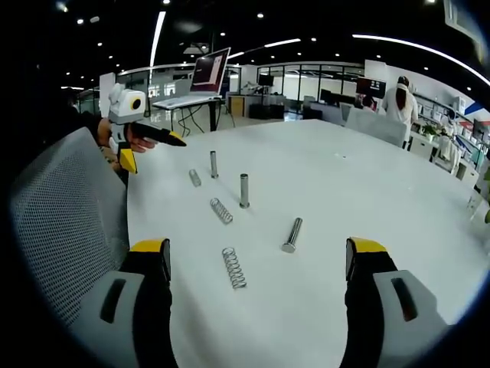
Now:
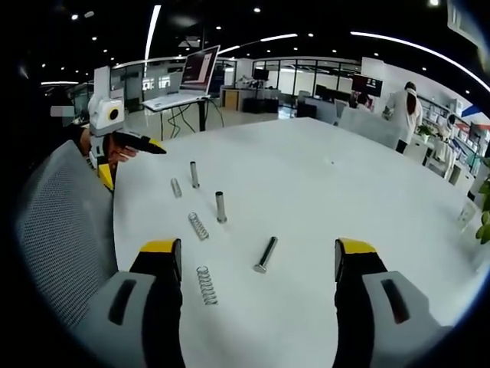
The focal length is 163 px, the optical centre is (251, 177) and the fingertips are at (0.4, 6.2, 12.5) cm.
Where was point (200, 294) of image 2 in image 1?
[227, 277]
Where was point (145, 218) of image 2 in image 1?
[164, 205]
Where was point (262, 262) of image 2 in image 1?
[291, 241]
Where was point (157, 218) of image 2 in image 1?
[177, 205]
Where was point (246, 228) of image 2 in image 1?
[269, 211]
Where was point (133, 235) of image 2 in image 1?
[151, 222]
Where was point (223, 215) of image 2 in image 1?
[246, 199]
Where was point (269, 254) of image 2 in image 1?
[296, 233]
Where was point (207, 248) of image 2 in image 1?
[231, 230]
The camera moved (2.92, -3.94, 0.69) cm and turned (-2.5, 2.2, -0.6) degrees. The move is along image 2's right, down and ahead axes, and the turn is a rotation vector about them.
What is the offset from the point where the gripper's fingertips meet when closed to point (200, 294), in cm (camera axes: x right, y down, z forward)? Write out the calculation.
In image 1: (227, 277)
Lens distortion: too large to triangulate
Depth ≈ 15.4 cm
Right of the camera ≈ -6.3 cm
Down from the camera ≈ 14.5 cm
Offset = (right, down, depth) - fingertips = (-6.3, 14.5, 15.4) - (0.4, 6.2, 12.5) = (-6.7, 8.3, 2.9) cm
Would closing now pinch that exact spot? no
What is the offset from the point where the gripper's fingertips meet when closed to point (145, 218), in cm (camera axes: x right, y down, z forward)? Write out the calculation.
In image 1: (164, 205)
Lens distortion: too large to triangulate
Depth ≈ 25.7 cm
Right of the camera ≈ -20.3 cm
Down from the camera ≈ 7.9 cm
Offset = (right, down, depth) - fingertips = (-20.3, 7.9, 25.7) - (0.4, 6.2, 12.5) = (-20.7, 1.7, 13.2) cm
Would closing now pinch that exact spot? no
